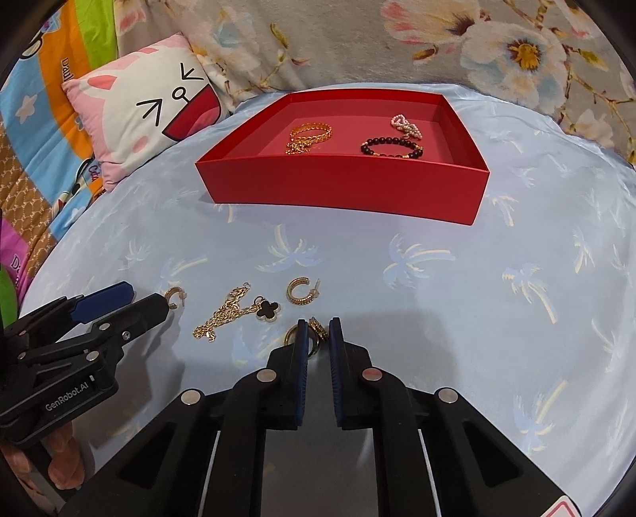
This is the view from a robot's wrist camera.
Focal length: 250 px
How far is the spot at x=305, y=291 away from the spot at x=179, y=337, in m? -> about 0.089 m
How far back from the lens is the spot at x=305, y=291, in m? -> about 0.148 m
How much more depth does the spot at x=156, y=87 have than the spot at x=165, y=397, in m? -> about 0.228 m
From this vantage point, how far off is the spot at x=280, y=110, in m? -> about 0.313 m
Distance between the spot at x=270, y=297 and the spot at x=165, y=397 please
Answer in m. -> about 0.094 m
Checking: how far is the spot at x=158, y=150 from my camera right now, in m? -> about 0.414 m
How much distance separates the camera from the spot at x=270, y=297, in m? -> about 0.149 m
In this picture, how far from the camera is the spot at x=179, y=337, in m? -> about 0.137 m
